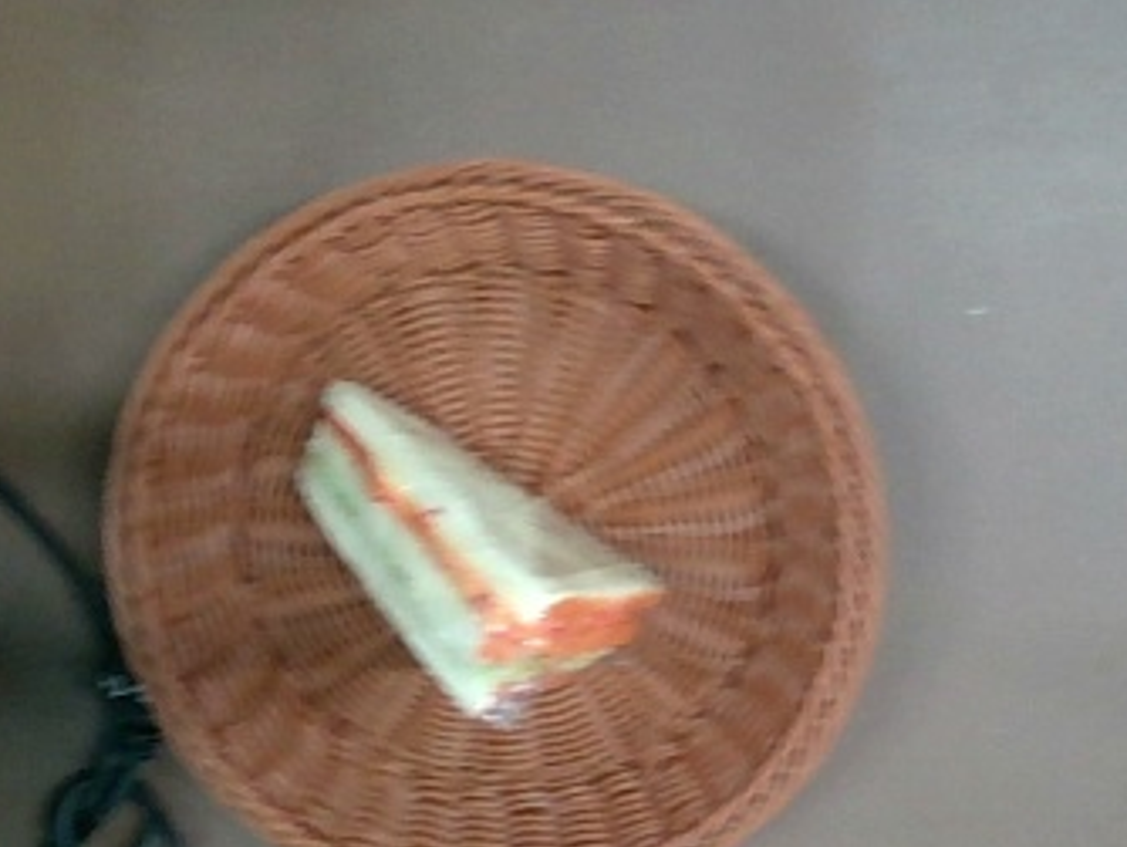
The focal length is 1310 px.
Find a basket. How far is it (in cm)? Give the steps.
Pixel: (727, 740)
Opposite edges: (106, 539), (878, 539)
Apparent size = 878 - 106 = 772 px
Real size ≈ 29.1 cm
Distance from the camera = focal length * real size / apparent size = 1310 * 29.1 / 772 = 49.4 cm
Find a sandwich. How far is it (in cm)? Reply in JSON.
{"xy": [467, 551], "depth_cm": 44.2}
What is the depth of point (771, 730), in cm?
52.3
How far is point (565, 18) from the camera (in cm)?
50.4
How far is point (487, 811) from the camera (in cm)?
55.6
